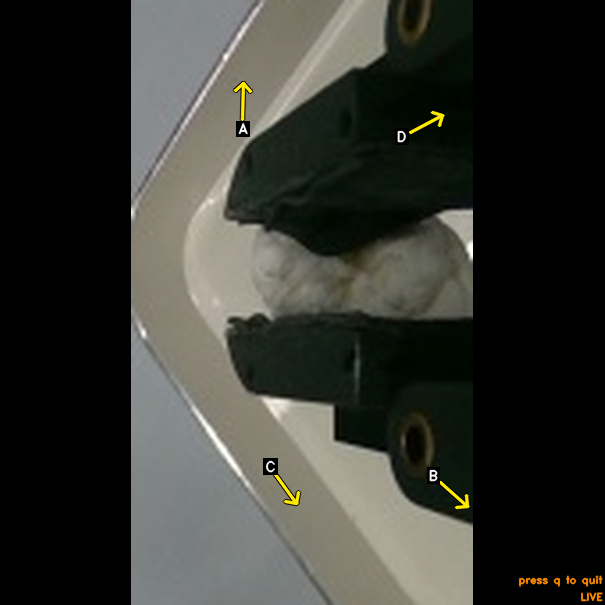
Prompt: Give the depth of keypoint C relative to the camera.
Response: Depth: 198 mm.

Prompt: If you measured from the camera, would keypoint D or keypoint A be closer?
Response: Keypoint D is nearer.

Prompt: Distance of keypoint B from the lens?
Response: Roughly 64 mm.

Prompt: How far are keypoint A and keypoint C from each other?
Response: roughly 105 mm

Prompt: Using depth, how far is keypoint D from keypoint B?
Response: About 37 mm, straight-line.

